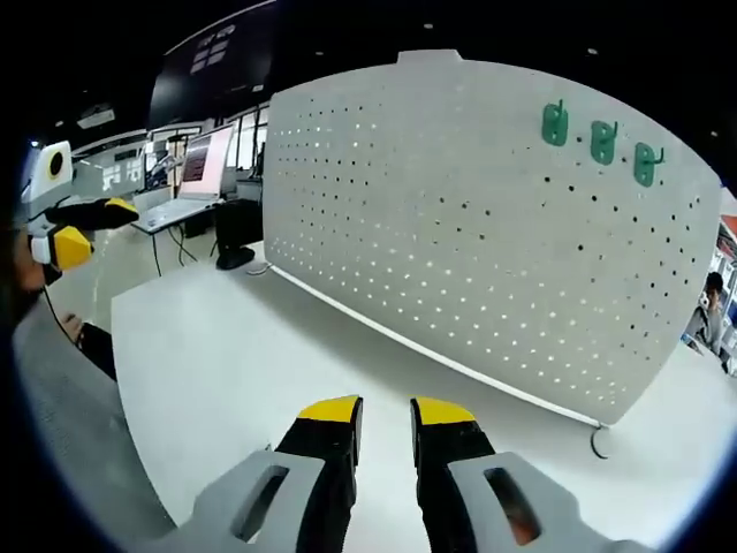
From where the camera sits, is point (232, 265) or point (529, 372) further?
point (232, 265)

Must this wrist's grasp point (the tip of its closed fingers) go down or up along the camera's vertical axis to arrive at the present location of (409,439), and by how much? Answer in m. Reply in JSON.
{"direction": "down", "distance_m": 0.101}

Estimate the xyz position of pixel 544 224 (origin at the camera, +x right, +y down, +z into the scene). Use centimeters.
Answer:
(15.4, -5.6, 19.1)

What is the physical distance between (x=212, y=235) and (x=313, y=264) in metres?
3.346

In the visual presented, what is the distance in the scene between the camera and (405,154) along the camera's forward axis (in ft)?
0.810

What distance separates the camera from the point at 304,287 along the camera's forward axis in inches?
17.37

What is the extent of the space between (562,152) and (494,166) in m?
0.073

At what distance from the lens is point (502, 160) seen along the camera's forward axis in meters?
0.193

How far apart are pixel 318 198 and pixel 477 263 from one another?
24.4 cm

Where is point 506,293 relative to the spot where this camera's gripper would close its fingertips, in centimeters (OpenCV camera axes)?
(12.0, -4.4, 10.8)

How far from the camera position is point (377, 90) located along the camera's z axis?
23.2 centimetres

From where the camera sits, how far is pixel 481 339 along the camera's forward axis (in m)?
0.269

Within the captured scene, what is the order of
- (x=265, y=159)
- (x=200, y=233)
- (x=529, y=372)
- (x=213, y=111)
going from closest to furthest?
(x=529, y=372) → (x=265, y=159) → (x=213, y=111) → (x=200, y=233)

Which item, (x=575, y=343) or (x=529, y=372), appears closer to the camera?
(x=575, y=343)

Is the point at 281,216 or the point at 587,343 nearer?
the point at 587,343

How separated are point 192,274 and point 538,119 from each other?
637mm

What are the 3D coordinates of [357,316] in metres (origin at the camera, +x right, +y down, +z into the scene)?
(-0.038, 0.053, 0.382)

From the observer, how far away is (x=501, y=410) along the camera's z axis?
0.241 metres

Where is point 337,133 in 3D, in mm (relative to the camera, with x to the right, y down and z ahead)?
(-60, -205, 285)

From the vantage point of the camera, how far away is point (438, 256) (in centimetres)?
26.8

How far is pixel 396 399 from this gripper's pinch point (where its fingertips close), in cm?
14.6

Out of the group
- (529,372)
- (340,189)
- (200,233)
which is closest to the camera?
(529,372)

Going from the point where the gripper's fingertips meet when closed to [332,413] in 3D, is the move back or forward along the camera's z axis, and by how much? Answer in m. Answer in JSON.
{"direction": "back", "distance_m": 0.042}

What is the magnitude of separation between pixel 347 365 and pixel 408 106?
1.043 feet

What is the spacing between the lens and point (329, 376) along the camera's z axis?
27.0cm

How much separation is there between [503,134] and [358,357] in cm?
30.8

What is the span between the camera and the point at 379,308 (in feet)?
1.132
